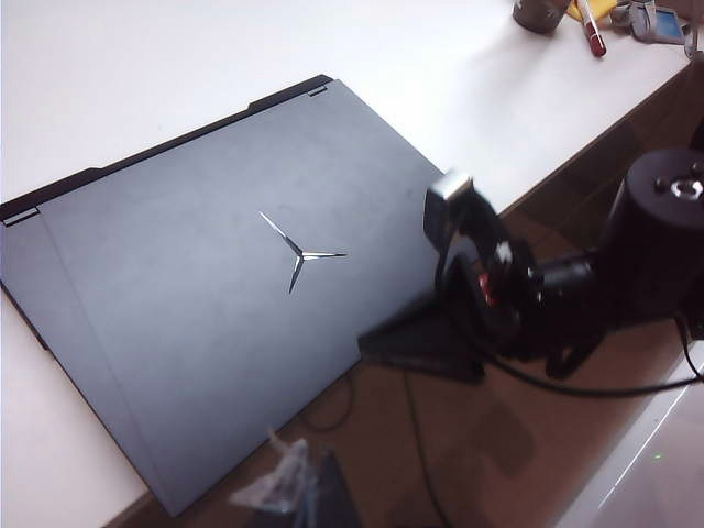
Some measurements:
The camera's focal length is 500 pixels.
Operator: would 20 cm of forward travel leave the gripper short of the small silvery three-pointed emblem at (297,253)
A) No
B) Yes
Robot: B) Yes
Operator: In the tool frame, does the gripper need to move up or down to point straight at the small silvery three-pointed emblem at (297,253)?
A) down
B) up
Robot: A) down
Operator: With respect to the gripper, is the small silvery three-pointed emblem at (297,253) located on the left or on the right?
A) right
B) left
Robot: B) left
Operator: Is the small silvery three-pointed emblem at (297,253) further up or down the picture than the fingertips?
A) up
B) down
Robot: A) up
